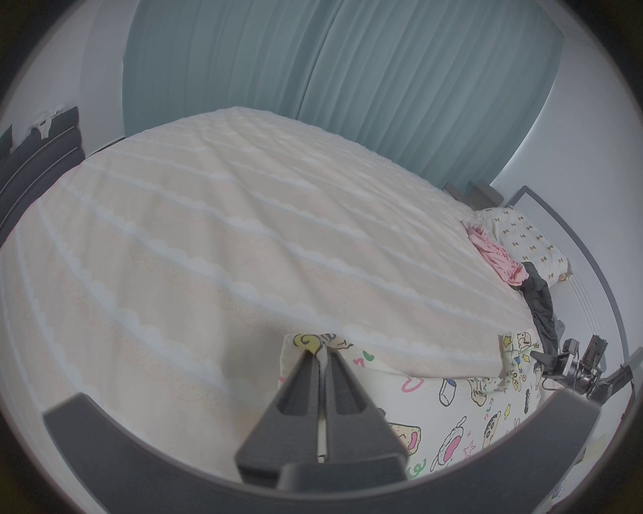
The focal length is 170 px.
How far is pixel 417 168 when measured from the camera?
1120 millimetres

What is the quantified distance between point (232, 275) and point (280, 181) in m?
0.205

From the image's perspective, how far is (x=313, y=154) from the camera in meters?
0.447

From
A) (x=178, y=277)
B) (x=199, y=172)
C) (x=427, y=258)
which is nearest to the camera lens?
(x=178, y=277)

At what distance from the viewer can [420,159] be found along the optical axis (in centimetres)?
106.5

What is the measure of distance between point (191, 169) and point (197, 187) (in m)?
0.065

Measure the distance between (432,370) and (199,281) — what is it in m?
0.259

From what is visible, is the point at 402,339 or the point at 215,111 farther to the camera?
the point at 215,111

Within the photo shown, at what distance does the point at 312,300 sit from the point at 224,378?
10.1 centimetres

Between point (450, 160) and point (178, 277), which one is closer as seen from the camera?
point (178, 277)

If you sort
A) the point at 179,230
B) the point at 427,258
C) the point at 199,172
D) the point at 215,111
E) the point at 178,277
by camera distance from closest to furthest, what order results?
the point at 178,277 → the point at 179,230 → the point at 199,172 → the point at 427,258 → the point at 215,111

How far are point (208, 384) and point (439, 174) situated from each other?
161.4 centimetres

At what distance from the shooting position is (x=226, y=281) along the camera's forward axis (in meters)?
0.146

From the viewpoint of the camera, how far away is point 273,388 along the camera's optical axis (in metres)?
0.106

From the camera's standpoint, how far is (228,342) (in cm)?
11.6

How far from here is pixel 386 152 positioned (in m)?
1.062

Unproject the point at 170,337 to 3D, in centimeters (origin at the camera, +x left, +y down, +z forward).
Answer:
(11.6, 6.2, 10.0)

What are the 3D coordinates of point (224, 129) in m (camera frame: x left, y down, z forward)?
(0.286, -0.377, 0.400)

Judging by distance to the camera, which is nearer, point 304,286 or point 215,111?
point 304,286

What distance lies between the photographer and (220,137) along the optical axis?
0.355 meters

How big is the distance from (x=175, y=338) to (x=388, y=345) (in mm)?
193

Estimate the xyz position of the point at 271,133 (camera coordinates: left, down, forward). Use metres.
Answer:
(0.159, -0.398, 0.477)

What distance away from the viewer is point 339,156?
0.525 m
